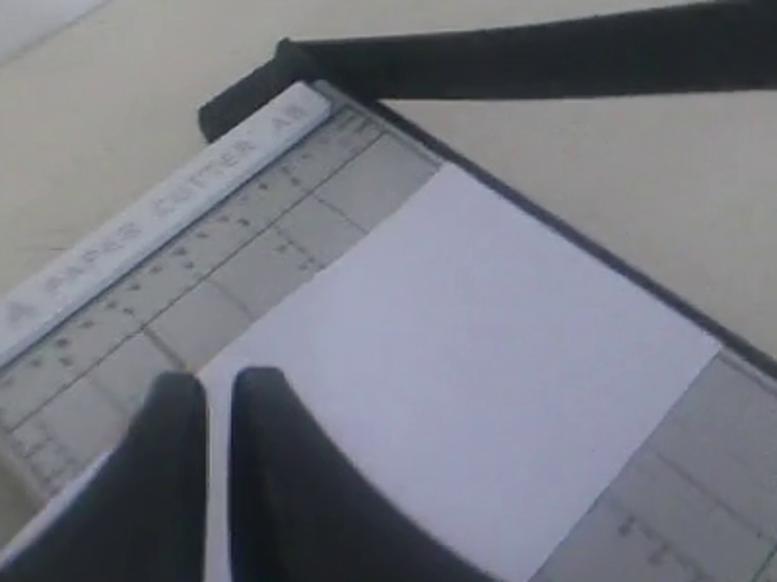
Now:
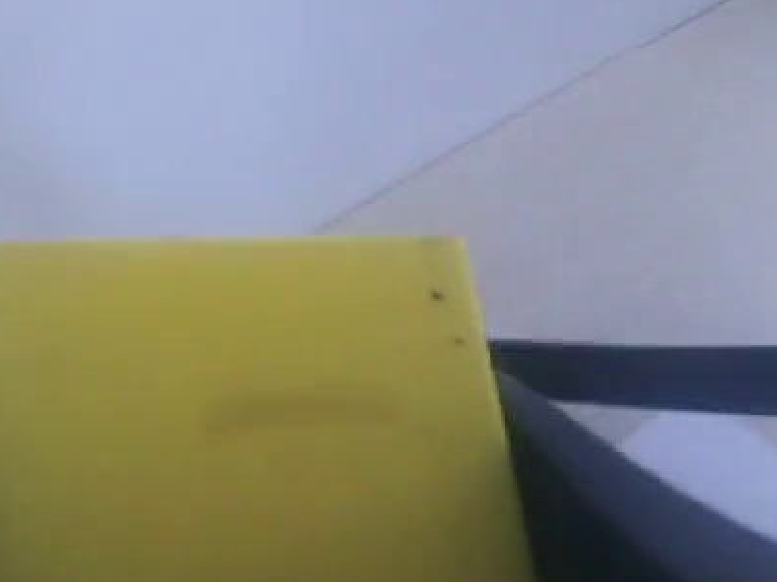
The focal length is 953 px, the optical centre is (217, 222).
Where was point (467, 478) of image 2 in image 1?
moved
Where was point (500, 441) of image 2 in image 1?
moved
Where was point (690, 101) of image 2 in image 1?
out of view
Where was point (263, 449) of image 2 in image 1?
moved
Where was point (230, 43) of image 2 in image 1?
out of view
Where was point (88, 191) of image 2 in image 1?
out of view
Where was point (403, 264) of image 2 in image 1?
moved
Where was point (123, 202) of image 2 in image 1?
out of view
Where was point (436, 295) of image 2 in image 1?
moved
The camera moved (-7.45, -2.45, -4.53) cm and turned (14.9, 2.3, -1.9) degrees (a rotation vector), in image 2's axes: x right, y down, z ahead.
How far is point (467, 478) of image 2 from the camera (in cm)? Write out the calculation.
In image 1: it moved, so can't triangulate
Estimated depth ≈ 10.3 cm
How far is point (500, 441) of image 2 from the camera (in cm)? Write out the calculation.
In image 1: it moved, so can't triangulate
Estimated depth ≈ 10.5 cm
